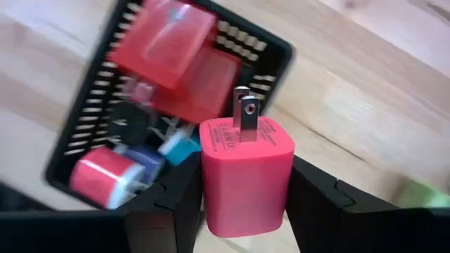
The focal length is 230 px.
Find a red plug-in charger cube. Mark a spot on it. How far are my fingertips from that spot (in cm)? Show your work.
Where the fingertips would meet: at (247, 165), depth: about 10.9 cm
Red plug-in charger cube: at (247, 151), depth: about 8.0 cm
Forward = object depth - fingertip depth = 8.0 - 10.9 = -2.9 cm
Right of the fingertips: about -0.3 cm
Down from the fingertips: about -1.0 cm
Total distance = sqrt(forward^2 + right^2 + down^2) = sqrt((-2.9)^2 + (-0.3)^2 + (-1.0)^2) = 3.1 cm
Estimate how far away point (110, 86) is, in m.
0.167
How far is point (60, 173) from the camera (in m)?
0.157
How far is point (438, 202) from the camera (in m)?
0.180
